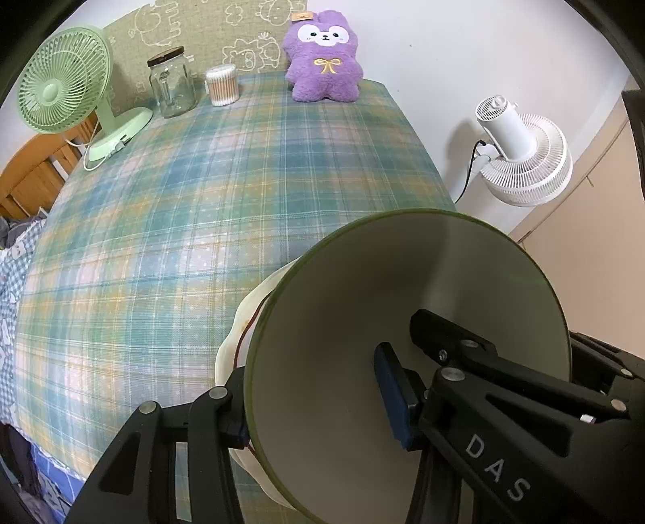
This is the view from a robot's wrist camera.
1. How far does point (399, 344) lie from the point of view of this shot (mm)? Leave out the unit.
117
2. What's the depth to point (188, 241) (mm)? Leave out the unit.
225
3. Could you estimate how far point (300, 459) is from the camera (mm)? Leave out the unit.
75
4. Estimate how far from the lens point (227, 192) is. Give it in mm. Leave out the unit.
253
